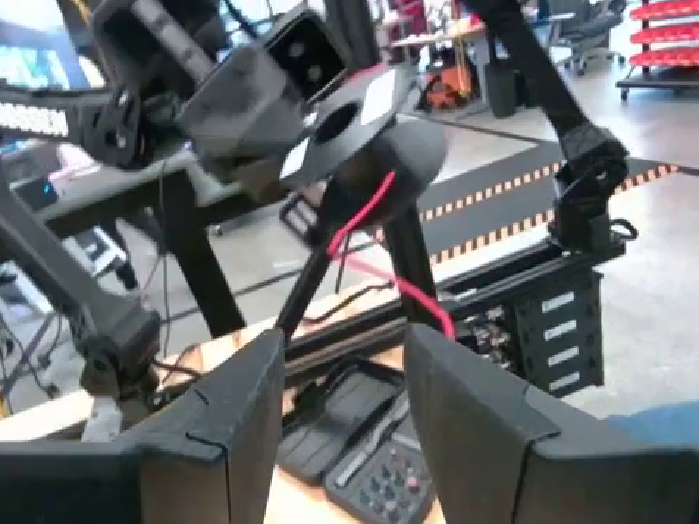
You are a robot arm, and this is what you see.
Q1. gripper cam: up or down to line up with the reel at x=369, y=135?
A1. up

Q2. Would the gripper have to move left or right to meet the reel at x=369, y=135?
A2. right

Q3. What's the approach-axis offset to the reel at x=369, y=135 from the fingertips? Report lengths in inches.
A3. 3.2

